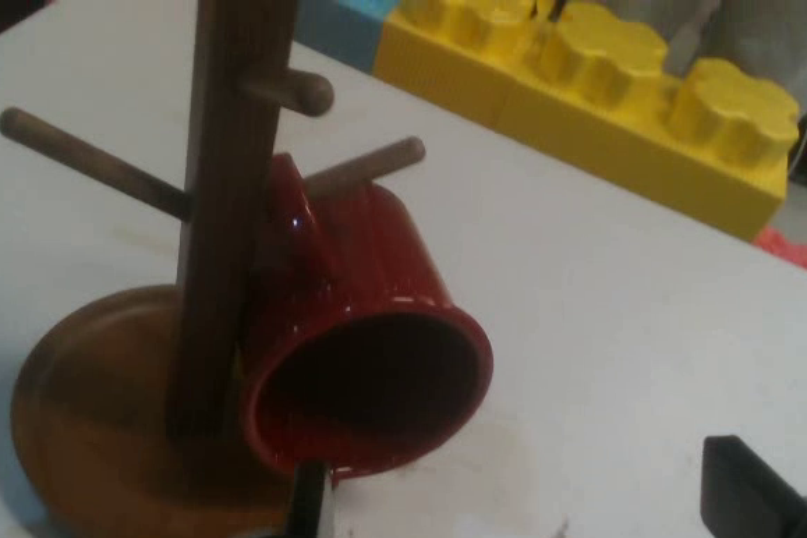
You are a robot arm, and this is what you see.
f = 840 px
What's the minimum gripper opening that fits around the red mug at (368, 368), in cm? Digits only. 9.2
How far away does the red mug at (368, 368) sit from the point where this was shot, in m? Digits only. 0.376
